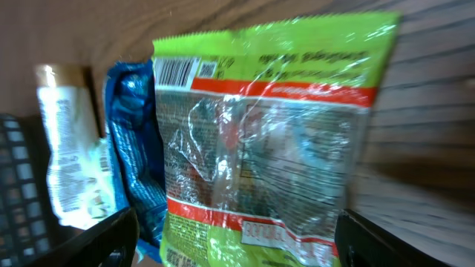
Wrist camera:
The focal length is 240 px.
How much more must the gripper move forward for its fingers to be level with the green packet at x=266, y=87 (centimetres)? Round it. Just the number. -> 5
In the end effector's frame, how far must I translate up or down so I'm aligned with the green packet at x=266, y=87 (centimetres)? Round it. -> up by 4
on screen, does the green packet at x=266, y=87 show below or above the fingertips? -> above
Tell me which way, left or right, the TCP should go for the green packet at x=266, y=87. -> right
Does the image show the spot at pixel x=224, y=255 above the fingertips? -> no
